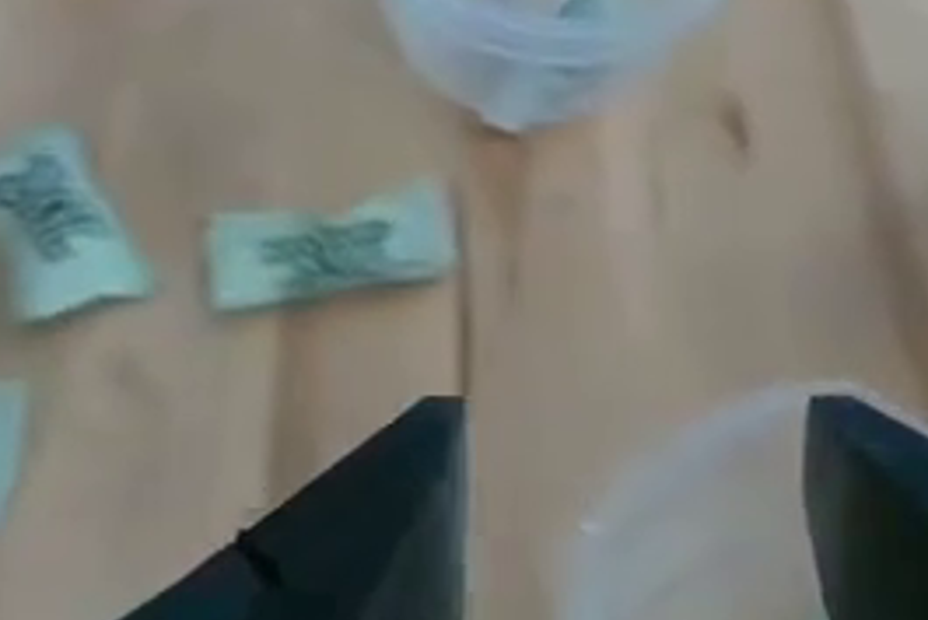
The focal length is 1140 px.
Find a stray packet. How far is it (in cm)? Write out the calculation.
Position in the image: (36, 194)
Edges: (9, 254), (108, 203)
Size in pixels = sqrt((108 - 9)^2 + (254 - 203)^2) = 111 px
Actual size: about 2.6 cm
Depth = focal length * actual size / size in pixels = 1140 * 2.6 / 111 = 26.7 cm
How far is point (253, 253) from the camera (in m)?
0.283
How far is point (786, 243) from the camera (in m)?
0.319
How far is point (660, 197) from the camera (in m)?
0.321
